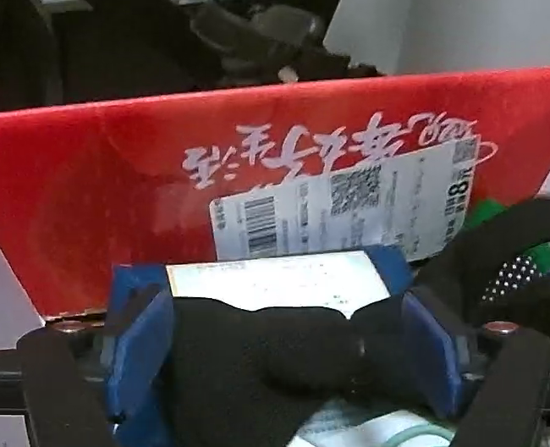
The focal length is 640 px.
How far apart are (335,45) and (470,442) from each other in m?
1.183

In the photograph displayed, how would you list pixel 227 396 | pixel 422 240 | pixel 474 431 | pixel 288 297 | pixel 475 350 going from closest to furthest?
pixel 474 431, pixel 475 350, pixel 227 396, pixel 288 297, pixel 422 240

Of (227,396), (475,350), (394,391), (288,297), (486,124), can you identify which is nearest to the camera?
(475,350)

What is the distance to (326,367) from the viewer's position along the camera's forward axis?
0.211 metres

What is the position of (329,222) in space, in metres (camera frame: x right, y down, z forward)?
(0.025, 0.000, 0.288)

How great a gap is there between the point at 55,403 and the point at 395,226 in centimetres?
24.2

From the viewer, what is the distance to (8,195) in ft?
0.741

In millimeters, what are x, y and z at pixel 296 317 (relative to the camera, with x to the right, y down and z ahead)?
(7, 33, 220)

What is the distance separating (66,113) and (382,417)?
0.157 metres

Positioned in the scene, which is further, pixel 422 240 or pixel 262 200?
pixel 422 240

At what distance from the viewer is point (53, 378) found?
0.087 metres

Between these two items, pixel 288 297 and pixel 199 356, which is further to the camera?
pixel 288 297

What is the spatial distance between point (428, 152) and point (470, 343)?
182 mm

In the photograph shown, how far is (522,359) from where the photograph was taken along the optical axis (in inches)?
3.60

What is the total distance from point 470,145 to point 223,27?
0.367 m

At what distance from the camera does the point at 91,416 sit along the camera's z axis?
0.253 feet

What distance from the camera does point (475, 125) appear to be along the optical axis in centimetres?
27.6

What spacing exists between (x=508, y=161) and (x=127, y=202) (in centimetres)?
18.5

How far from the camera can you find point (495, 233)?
240mm

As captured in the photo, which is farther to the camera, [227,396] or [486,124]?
[486,124]

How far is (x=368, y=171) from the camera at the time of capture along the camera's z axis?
0.899 feet

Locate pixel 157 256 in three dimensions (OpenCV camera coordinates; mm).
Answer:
(-50, 15, 270)

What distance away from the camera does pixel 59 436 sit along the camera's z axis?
72mm
